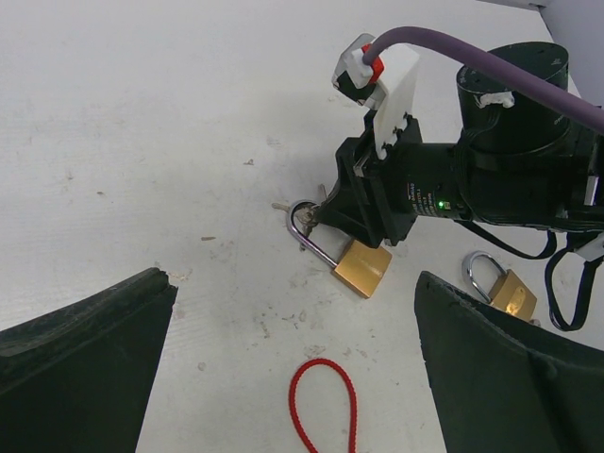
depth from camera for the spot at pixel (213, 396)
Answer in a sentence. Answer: I'd estimate 326 millimetres.
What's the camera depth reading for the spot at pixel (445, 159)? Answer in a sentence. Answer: Its depth is about 289 millimetres.
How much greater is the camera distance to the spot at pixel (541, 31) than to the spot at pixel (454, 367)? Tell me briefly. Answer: 645 millimetres.
